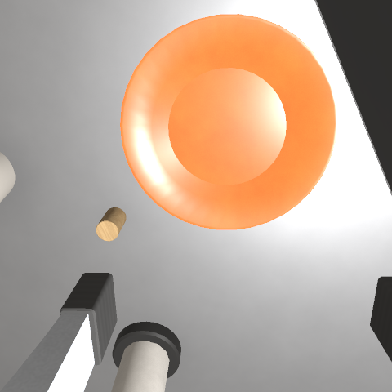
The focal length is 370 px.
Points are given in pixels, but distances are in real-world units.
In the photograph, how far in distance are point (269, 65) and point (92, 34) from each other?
17.3 centimetres

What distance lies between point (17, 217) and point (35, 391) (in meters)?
0.398

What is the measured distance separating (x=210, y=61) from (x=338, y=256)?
0.864 ft

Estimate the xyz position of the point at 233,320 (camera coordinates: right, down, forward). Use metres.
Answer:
(0.048, 0.161, 0.472)

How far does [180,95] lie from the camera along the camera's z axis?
1.199 ft

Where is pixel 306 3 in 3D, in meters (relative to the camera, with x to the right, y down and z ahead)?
(0.101, -0.176, 0.332)

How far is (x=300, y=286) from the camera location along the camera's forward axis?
446mm

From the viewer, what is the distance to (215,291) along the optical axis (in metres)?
0.456

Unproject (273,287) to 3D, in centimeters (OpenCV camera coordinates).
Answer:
(9.5, 11.2, 44.9)

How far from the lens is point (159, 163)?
0.387 meters

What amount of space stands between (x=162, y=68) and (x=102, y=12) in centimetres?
7.7

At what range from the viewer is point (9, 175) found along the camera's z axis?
0.400 meters

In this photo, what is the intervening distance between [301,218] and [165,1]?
26.4cm

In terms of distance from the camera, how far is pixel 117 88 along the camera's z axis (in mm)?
371

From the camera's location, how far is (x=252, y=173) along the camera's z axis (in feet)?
1.285

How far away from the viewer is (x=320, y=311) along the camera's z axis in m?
0.458

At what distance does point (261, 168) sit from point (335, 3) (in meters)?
0.679

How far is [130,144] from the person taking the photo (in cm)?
37.1
